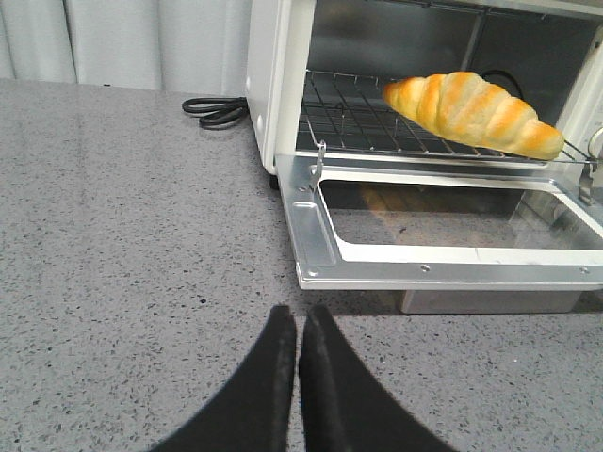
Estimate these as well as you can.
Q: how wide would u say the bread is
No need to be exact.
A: Close to 5 cm.
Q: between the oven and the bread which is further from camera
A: That would be the oven.
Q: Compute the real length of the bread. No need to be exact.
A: Probably 15 cm.
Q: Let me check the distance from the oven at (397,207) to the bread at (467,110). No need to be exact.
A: Approximately 11 cm.
